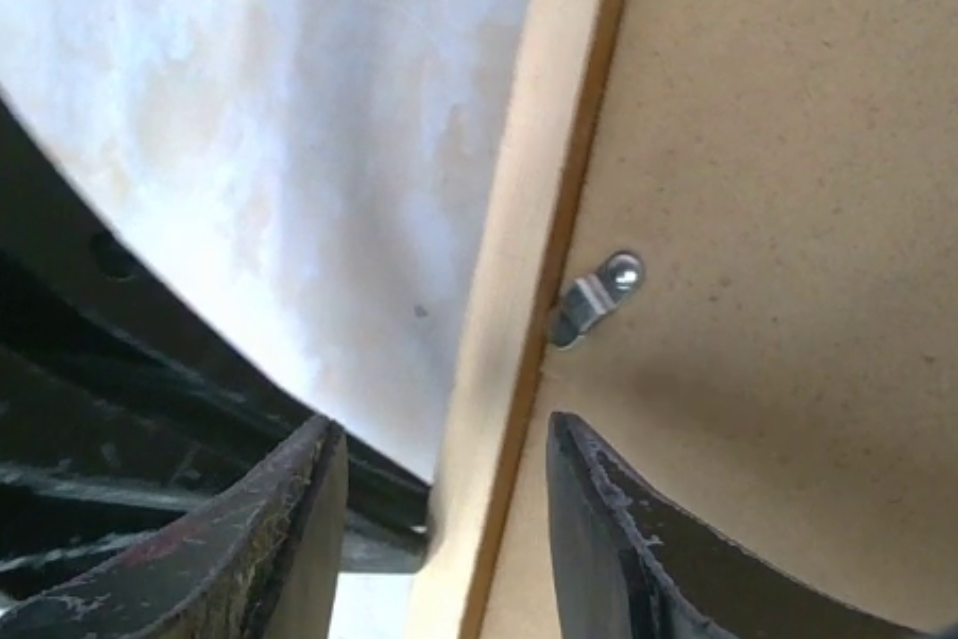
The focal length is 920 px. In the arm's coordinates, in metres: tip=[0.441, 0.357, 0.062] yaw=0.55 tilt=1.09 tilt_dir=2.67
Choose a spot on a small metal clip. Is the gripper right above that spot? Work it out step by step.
Small metal clip: at (597, 289)
Spot straight below the gripper: (550, 417)
Error right in the picture ≈ 0.012 m
Error up in the picture ≈ 0.024 m
Picture right, in the arm's axes = (cos(yaw), sin(yaw)) = (cos(0.55), sin(0.55)) = (0.853, 0.523)
Picture up, in the arm's axes = (-sin(yaw), cos(yaw)) = (-0.523, 0.853)
Move = error right * picture right + error up * picture up = 0.012 * (0.853, 0.523) + 0.024 * (-0.523, 0.853) = (-0.002, 0.027) m
New position = tip + move = (0.441, 0.357) + (-0.002, 0.027) = (0.439, 0.384) m
Distance to move = sqrt((-0.002)^2 + 0.027^2) = 0.027 m
Lined up (within 0.02 m)? 0.027 >= 0.02, so no
